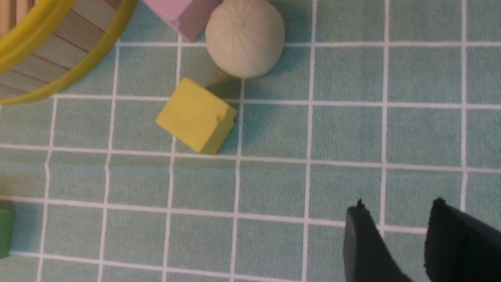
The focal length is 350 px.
### Compared to the basket @ (x=61, y=36), is the yellow cube @ (x=197, y=116) more to the left or to the right in this photo?
Right.

### The yellow cube @ (x=197, y=116) remains still. In the picture, must the pink cube @ (x=185, y=14) travel down or up to get to it?
Down.

### For reaching the basket @ (x=61, y=36), does the yellow cube @ (x=197, y=116) go up or down in the picture?
Up.

### The pink cube @ (x=185, y=14): which way does the basket @ (x=61, y=36) have to move to get there, right or left?
Right.

### Looking at the gripper camera image, is the yellow cube @ (x=197, y=116) narrower than 4 inches? Yes or no?
Yes.

